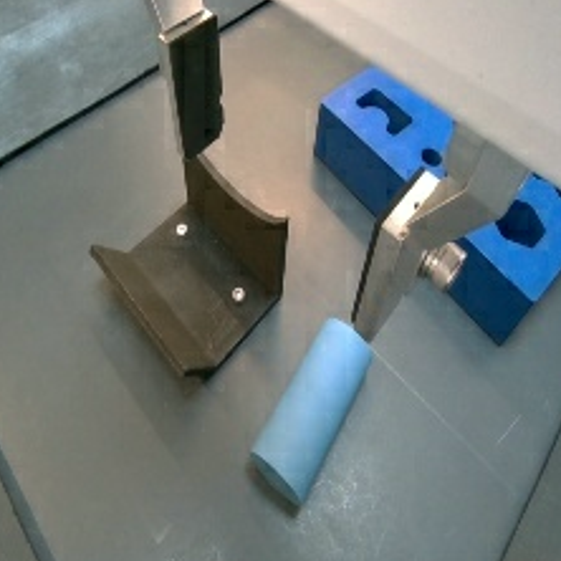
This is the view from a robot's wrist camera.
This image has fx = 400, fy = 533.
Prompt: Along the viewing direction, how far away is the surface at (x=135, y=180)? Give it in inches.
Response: About 16 inches

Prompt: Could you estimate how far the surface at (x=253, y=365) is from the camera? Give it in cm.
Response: About 31 centimeters

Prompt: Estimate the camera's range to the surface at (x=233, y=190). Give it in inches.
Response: About 13 inches

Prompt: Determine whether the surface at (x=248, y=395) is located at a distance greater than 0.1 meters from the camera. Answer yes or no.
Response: Yes

